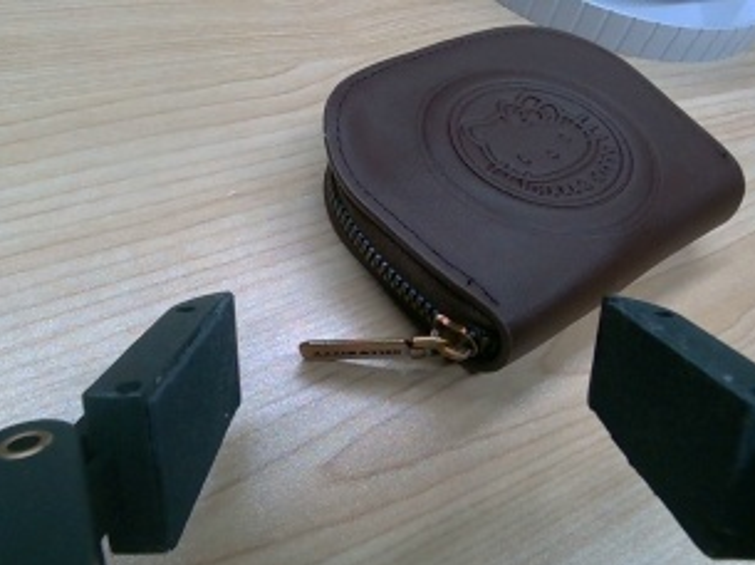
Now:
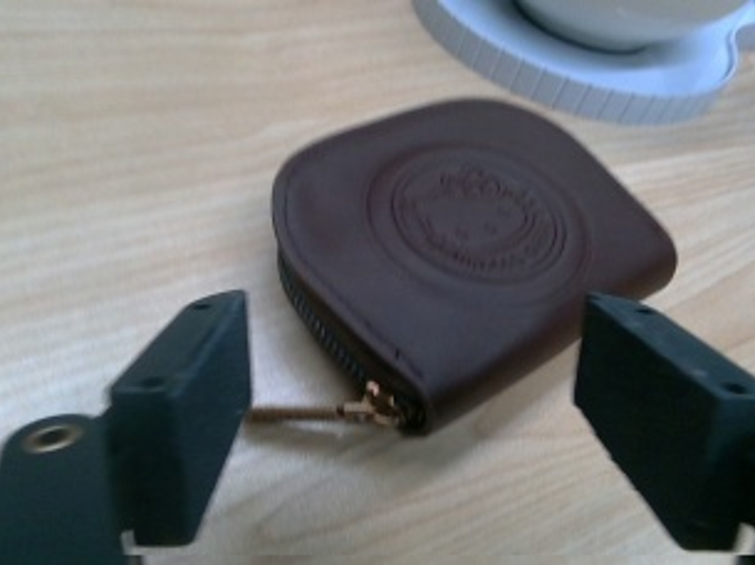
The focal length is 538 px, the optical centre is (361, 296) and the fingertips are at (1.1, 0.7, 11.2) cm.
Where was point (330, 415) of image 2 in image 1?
[397, 349]
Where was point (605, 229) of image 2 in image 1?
[671, 156]
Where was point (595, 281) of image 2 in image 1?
[665, 208]
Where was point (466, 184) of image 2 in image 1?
[524, 111]
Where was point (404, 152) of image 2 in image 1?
[457, 79]
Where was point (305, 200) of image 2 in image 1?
[358, 127]
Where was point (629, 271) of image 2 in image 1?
[700, 197]
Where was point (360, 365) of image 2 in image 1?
[427, 297]
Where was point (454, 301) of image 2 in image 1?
[523, 227]
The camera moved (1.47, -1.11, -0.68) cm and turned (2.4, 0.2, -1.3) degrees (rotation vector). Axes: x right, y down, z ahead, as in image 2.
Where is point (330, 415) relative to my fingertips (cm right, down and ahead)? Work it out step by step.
Match in image 1: (397, 349)
Lens distortion: small
Without the rotation = (397, 349) rotated by (-2.4, -0.2, 1.3) degrees = (394, 373)
Disparity in x = 394 - 330 = 64 px
Pixels from centre = 394 - 361 = 33 px
Depth = (focal length * move right - pixels from centre * move ahead) / disparity = (538 * 1.47 - 33 * (-0.68)) / 64 = (790.86 - (-22.44)) / 64 = 813.3 / 64 = 12.7 cm
Right of the camera = (x - centre x) * depth / focal length = (330 - 361) * 12.7 / 538 = -0.7 cm
Down from the camera = (y - centre y) * depth / focal length = (415 - 296) * 12.7 / 538 = 2.8 cm
Offset = (right, down, depth) - fingertips = (-0.7, 2.8, 12.7) - (1.1, 0.7, 11.2) = (-1.8, 2.1, 1.5) cm
Between the fingers? no
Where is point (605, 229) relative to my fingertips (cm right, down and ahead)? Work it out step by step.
Match in image 1: (671, 156)
Lens distortion: small
Without the rotation = (671, 156) rotated by (-2.4, -0.2, 1.3) degrees = (668, 187)
Disparity in x = 668 - 605 = 63 px
Pixels from centre = 668 - 361 = 307 px
Depth = (focal length * move right - pixels from centre * move ahead) / disparity = (538 * 1.47 - 307 * (-0.68)) / 63 = (790.86 - (-208.76)) / 63 = 999.62 / 63 = 15.9 cm
Right of the camera = (x - centre x) * depth / focal length = (605 - 361) * 15.9 / 538 = 7.2 cm
Down from the camera = (y - centre y) * depth / focal length = (229 - 296) * 15.9 / 538 = -2.0 cm
Offset = (right, down, depth) - fingertips = (7.2, -2.0, 15.9) - (1.1, 0.7, 11.2) = (6.1, -2.7, 4.7) cm
Between the fingers? no
